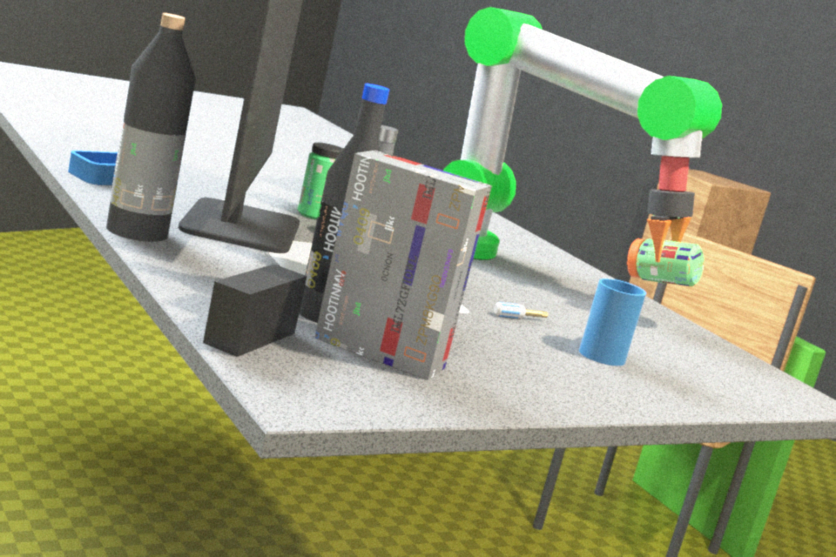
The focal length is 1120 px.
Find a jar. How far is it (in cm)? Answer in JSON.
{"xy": [670, 265], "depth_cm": 170.1}
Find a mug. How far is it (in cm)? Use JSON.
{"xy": [612, 322], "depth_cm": 150.2}
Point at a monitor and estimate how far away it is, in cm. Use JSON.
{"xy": [254, 143], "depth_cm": 162.5}
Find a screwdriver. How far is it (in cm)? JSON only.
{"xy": [515, 311], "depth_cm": 161.6}
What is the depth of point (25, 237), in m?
4.516
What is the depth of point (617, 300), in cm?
149.4
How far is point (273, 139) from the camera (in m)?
1.965
